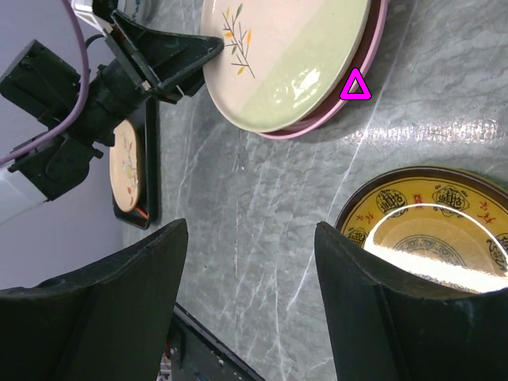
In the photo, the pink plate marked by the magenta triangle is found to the right of the gripper.
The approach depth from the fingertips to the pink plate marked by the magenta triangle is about 5.0 in.
